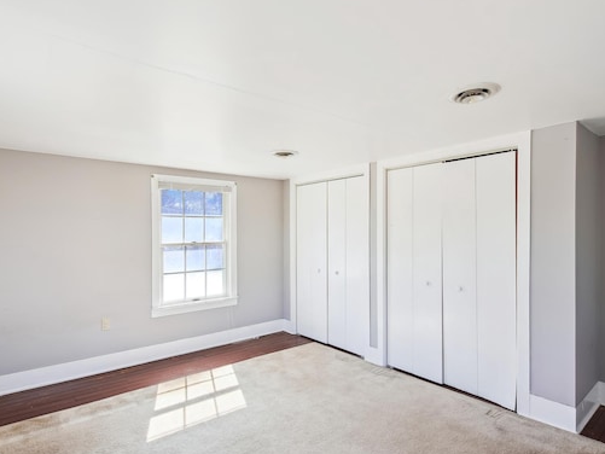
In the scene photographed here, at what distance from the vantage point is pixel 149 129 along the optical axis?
8.80 feet

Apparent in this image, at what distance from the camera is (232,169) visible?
4.37m

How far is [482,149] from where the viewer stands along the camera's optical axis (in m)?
3.02

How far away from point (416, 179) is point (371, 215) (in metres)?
0.66

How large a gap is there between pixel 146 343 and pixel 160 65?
3.33m

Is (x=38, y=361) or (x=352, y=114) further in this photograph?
(x=38, y=361)

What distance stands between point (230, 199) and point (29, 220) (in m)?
2.13

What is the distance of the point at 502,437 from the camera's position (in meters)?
2.47

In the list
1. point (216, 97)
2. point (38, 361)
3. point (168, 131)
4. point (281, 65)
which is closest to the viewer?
point (281, 65)

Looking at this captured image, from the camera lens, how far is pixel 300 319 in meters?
5.02

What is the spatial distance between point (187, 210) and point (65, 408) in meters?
2.29

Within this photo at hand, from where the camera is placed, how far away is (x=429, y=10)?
1.22m

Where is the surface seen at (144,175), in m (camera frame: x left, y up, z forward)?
(1.77, 0.57, 4.03)

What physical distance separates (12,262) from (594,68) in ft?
14.5

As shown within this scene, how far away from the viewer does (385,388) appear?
327 cm

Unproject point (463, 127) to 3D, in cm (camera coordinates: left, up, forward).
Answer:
(-119, 74, 265)

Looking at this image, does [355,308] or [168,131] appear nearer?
[168,131]

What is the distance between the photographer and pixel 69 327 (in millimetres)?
3553

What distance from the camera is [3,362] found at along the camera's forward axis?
3229 millimetres

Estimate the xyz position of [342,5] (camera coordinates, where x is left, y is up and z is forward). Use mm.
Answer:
(-133, 740, 1199)

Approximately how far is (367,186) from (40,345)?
11.8 ft

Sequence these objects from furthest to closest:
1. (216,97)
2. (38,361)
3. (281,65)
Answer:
(38,361) → (216,97) → (281,65)

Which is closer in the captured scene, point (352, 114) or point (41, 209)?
point (352, 114)
